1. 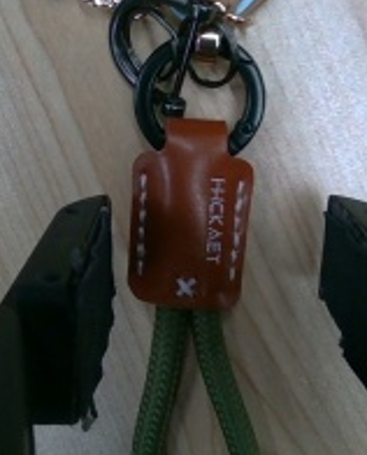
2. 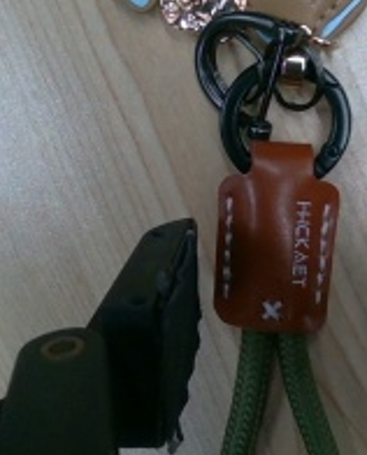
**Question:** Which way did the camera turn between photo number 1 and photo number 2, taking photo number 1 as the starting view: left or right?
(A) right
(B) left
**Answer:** B

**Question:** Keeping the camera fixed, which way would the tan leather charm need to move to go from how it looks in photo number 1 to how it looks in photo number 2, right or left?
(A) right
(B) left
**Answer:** A

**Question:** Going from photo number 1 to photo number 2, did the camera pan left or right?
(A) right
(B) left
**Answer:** B

